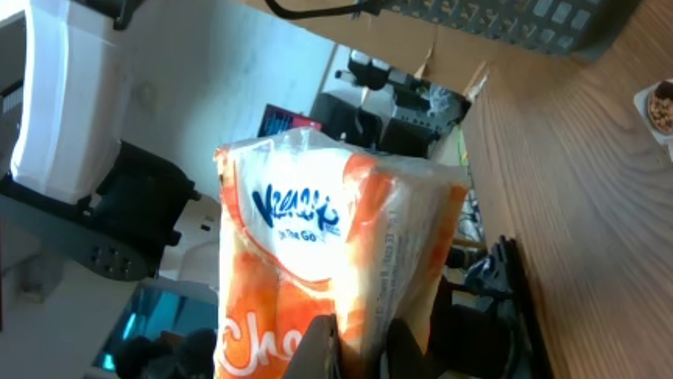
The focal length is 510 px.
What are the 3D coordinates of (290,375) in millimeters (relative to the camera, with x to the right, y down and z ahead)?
(-6, 25, 72)

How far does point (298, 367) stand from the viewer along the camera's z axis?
0.244 feet

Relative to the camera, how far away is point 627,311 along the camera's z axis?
387 mm

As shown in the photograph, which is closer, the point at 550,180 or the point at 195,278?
the point at 195,278

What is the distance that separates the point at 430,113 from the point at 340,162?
11.061 feet

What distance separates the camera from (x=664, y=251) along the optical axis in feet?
1.209

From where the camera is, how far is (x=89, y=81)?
0.318 m

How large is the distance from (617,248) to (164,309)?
170.13 inches

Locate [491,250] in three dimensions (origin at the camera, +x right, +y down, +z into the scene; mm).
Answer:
(192, 74, 616)

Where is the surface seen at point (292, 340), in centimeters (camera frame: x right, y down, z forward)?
(-0.8, 3.0, 10.2)

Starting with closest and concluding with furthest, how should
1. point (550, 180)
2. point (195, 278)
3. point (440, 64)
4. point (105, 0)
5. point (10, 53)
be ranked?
point (105, 0), point (195, 278), point (550, 180), point (440, 64), point (10, 53)

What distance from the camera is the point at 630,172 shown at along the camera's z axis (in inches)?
17.08

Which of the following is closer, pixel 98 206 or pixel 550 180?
pixel 98 206

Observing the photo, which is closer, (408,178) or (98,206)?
(408,178)

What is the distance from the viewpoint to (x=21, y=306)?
430.1cm

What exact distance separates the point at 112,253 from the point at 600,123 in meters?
0.474

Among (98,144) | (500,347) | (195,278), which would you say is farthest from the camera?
(500,347)

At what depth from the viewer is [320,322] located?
0.295 ft

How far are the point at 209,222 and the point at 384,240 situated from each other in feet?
1.249

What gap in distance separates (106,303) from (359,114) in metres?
2.800

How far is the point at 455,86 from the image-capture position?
0.938 m

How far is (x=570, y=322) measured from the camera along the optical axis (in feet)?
1.483
